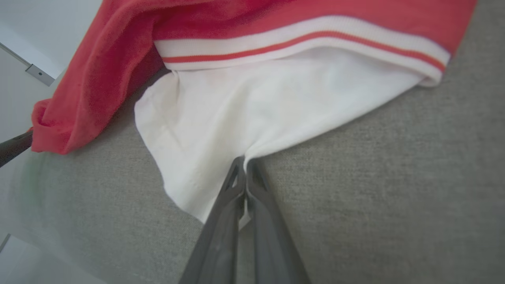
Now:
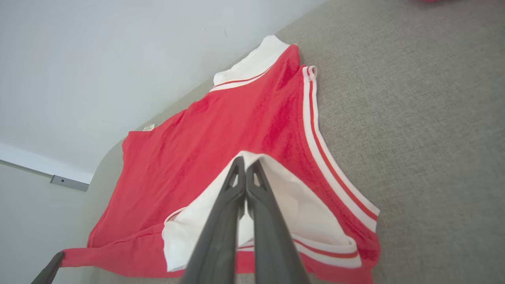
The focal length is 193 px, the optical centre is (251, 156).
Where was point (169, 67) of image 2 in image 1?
out of view
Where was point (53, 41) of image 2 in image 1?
out of view
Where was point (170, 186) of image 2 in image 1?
out of view
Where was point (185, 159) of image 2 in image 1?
out of view
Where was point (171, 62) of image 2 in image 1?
out of view
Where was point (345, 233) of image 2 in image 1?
out of view
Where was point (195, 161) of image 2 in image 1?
out of view
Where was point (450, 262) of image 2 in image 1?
out of view
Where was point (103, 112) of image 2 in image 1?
out of view
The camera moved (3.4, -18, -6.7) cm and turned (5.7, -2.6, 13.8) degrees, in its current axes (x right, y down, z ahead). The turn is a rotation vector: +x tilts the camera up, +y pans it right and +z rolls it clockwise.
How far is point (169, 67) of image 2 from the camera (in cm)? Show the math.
Match in image 1: out of view, so can't triangulate
Depth ≈ 54.1 cm
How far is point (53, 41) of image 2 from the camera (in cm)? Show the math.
Match in image 1: out of view, so can't triangulate
Depth ≈ 46.8 cm
